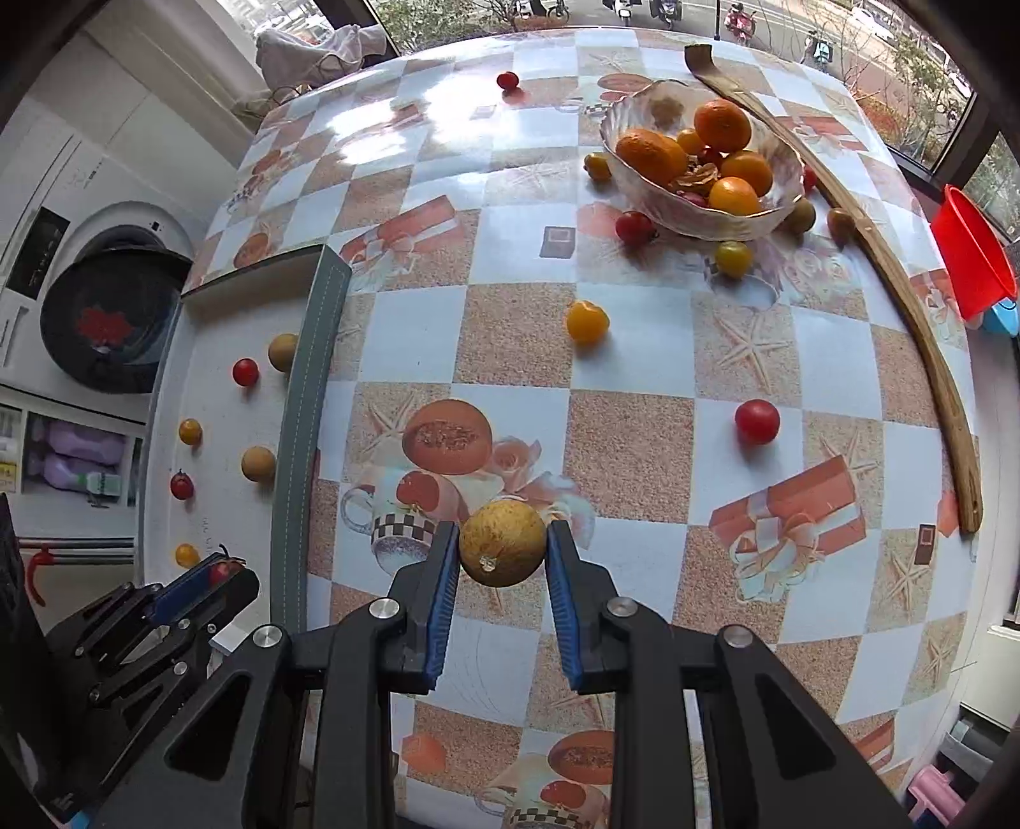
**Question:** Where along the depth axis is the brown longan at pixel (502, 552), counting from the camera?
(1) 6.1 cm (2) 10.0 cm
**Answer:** 2

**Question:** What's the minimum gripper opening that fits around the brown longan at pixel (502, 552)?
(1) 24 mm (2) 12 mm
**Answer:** 1

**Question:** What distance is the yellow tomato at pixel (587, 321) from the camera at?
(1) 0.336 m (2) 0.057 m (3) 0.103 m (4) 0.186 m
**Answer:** 4

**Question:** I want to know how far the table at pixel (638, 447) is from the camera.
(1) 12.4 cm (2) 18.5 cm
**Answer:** 2

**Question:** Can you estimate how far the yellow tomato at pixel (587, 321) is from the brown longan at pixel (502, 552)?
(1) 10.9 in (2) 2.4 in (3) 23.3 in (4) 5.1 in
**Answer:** 4

